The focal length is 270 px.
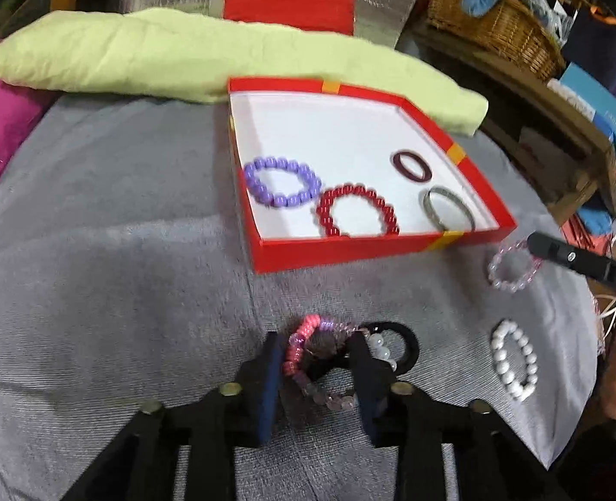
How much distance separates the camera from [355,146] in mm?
256

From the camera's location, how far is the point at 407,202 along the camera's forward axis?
0.218m

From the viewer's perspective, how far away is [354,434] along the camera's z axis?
105mm

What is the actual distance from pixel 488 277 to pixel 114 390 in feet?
0.916

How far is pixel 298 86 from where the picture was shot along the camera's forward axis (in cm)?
30.1

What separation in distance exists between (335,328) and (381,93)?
35.2cm

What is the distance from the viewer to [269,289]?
0.147 metres

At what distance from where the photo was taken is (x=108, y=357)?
9.9 centimetres

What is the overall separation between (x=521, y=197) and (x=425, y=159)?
26.7cm

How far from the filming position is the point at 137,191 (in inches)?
6.69

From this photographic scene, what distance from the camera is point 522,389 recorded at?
0.125 meters

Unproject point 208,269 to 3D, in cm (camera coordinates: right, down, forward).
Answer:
(-5.8, 1.1, 14.6)

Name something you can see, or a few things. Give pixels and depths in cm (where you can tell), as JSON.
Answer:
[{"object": "dark maroon ring", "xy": [412, 166]}, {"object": "red cushion", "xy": [289, 7]}, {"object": "grey cloth", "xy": [118, 256], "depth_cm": 13.5}, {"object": "pink coil bracelet", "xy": [299, 342]}, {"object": "white bead bracelet", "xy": [513, 359]}, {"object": "clear pink bead bracelet", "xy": [511, 266]}]

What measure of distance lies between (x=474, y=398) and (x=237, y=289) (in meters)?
0.163

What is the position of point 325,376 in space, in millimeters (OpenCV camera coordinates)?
(9, 63, 122)

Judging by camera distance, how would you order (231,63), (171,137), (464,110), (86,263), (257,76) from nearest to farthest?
(86,263) < (171,137) < (231,63) < (257,76) < (464,110)

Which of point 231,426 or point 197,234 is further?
point 197,234

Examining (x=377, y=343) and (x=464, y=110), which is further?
(x=464, y=110)
